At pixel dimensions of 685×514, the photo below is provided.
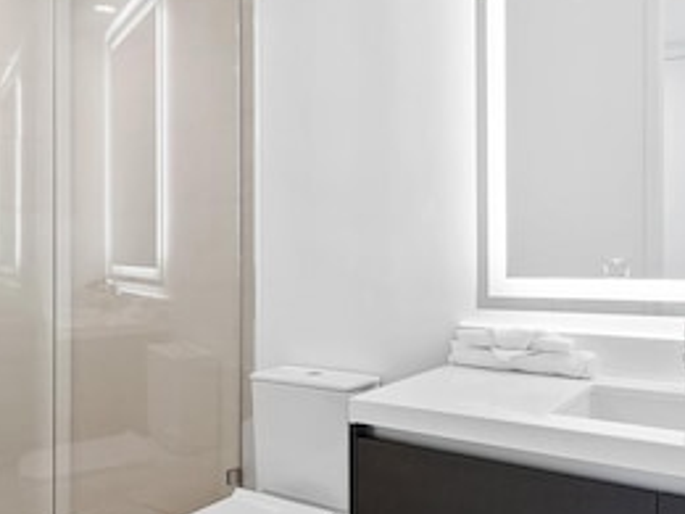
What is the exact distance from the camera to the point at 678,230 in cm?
169

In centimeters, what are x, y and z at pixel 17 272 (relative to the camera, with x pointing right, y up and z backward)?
(-118, -6, -264)

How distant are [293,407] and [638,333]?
3.14ft

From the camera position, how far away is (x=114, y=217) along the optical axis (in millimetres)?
2441

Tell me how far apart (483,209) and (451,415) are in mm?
767

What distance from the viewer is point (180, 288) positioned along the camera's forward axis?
2.45 metres

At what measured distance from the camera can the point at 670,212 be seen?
67.0 inches

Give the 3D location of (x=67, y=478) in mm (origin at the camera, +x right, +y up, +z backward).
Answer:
(-893, -722, -2351)

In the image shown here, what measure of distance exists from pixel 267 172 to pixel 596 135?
3.51 feet

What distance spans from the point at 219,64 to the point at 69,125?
1.87 feet

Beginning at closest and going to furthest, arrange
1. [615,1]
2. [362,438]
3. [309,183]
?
[362,438] < [615,1] < [309,183]

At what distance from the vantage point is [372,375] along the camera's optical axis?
2114 millimetres

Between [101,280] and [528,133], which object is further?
[101,280]

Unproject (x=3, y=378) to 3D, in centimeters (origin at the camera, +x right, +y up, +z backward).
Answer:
(-121, -44, -261)

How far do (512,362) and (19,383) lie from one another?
1.82 metres

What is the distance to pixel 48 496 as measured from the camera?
2.52 metres

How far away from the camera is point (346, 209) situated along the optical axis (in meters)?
2.19

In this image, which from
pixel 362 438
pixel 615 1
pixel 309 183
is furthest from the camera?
pixel 309 183

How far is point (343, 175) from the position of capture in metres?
2.20

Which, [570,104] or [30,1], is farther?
[30,1]

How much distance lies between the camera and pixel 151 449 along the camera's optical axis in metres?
2.42

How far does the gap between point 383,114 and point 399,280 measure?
0.49 metres

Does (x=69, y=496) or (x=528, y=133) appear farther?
(x=69, y=496)
